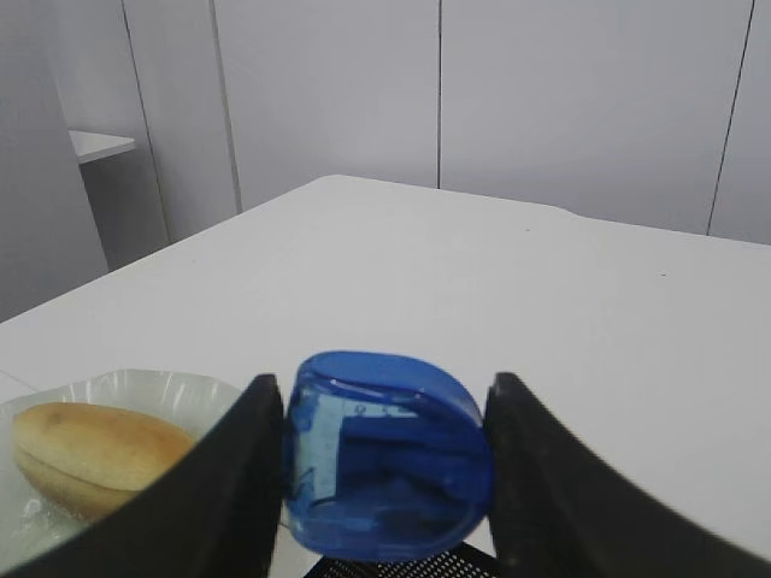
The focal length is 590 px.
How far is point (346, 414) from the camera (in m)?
0.101
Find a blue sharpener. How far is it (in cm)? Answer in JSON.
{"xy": [386, 455], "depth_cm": 10.1}
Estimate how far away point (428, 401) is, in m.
0.101
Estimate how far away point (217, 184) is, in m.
1.337
